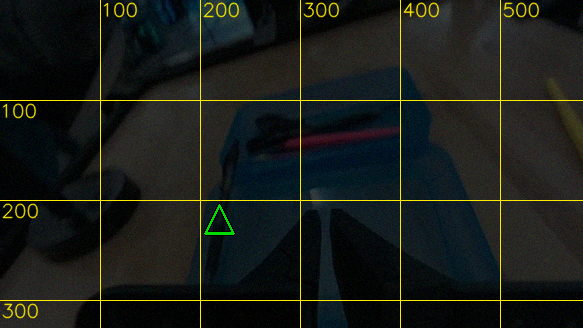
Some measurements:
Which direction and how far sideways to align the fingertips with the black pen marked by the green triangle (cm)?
8.0 left

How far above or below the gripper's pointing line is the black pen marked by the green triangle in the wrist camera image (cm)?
8.5 down

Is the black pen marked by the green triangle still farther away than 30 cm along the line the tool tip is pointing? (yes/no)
no

